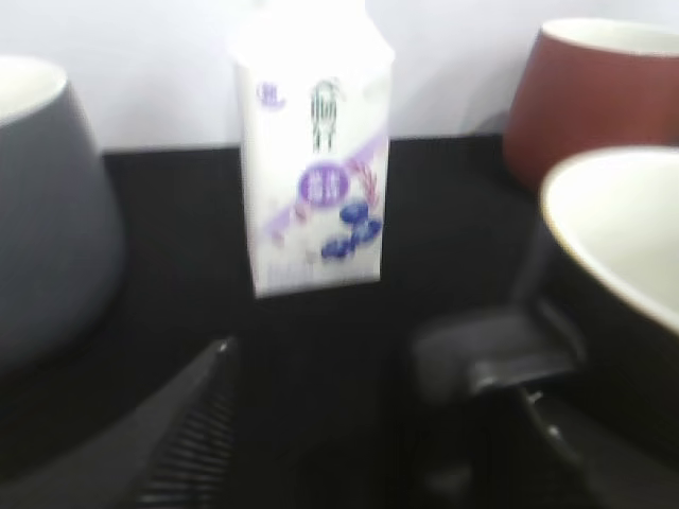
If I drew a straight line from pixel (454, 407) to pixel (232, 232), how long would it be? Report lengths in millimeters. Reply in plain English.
From pixel (454, 407) to pixel (232, 232) it is 167 millimeters.

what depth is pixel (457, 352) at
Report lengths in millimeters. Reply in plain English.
The z-distance from the camera to pixel (457, 352) is 95 millimeters.

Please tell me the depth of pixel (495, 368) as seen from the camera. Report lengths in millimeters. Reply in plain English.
From where the picture was taken, pixel (495, 368) is about 92 millimeters away.

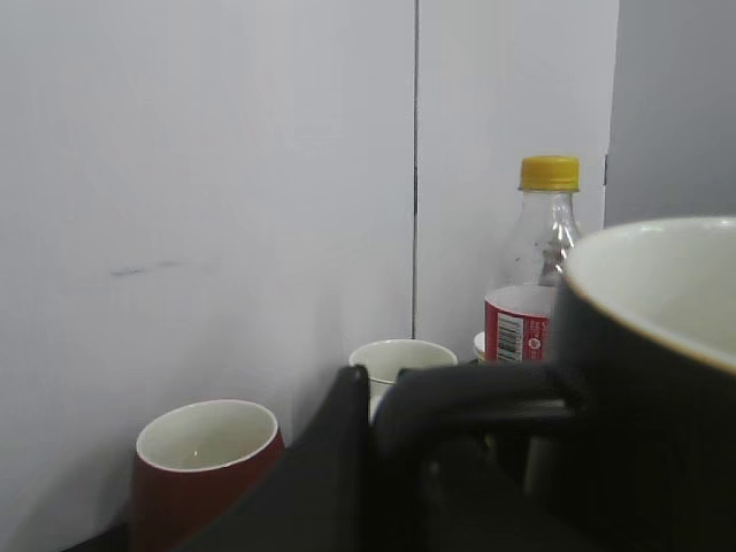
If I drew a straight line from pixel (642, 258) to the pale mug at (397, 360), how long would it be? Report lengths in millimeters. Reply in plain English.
From pixel (642, 258) to the pale mug at (397, 360) it is 349 millimeters.

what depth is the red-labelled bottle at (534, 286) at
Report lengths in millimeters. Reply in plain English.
The z-distance from the camera to the red-labelled bottle at (534, 286) is 304 millimeters.

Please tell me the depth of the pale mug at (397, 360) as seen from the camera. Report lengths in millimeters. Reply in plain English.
From where the picture was taken, the pale mug at (397, 360) is about 452 millimeters away.

